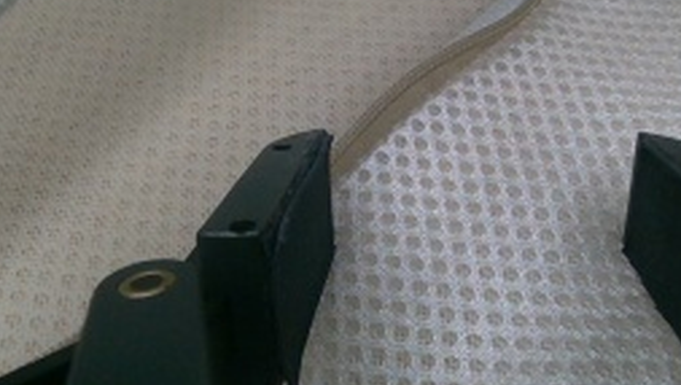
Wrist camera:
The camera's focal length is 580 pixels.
[request] ok so the point at column 641, row 14 and the point at column 660, row 232, which one is further away from the camera in this shot
[reply] The point at column 641, row 14 is deeper.
[request] What's the length of the vector from the point at column 243, row 195 to the point at column 660, row 232 (centimeters)?
[reply] Roughly 6.0 cm in a straight line.
[request] So how far is the point at column 601, row 52 from the point at column 641, row 14 (centimeters)?
[reply] roughly 1.5 cm
[request] How far from the camera would you say the point at column 663, row 273 is (centimeters)?
[reply] Estimated at 7.9 cm.
[request] For the log: distance between the point at column 663, row 273 and the point at column 14, row 356 (centimeters)?
[reply] I'd say 9.6 cm.
[request] Is the point at column 243, row 195 farther from the camera than the point at column 601, row 52?
[reply] nope
[request] For this image, determine the depth of the point at column 14, row 356. Give it in centimeters.
[reply] It's 9.6 cm away.
